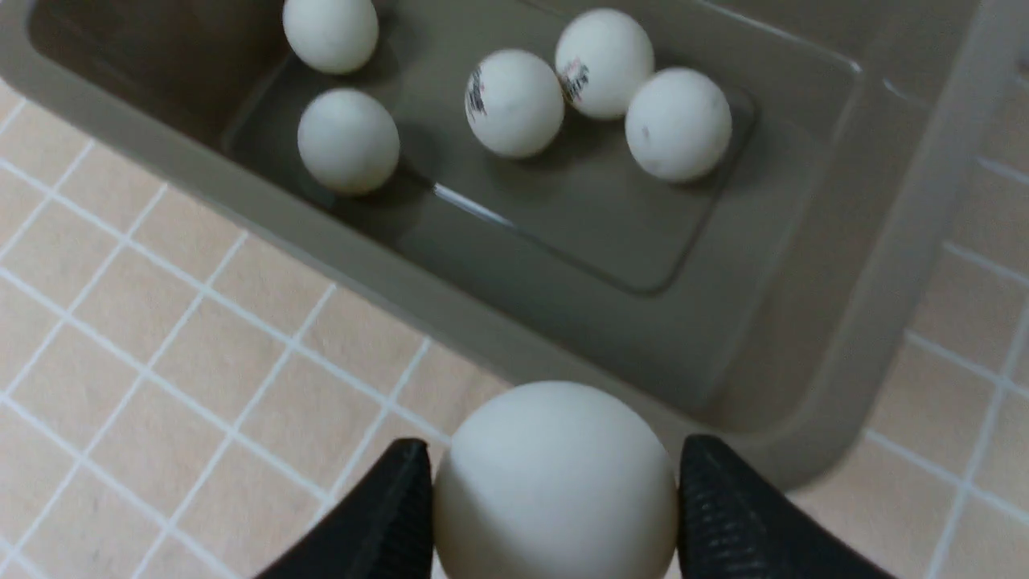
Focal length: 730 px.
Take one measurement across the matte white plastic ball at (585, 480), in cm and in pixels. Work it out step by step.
True span ≈ 3.6 cm
Opposite edges: (436, 480), (674, 480)
Span in the image = 674 − 436 = 238 px
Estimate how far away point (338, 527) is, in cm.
8.7
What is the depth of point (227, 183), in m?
0.218
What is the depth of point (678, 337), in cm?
27.5
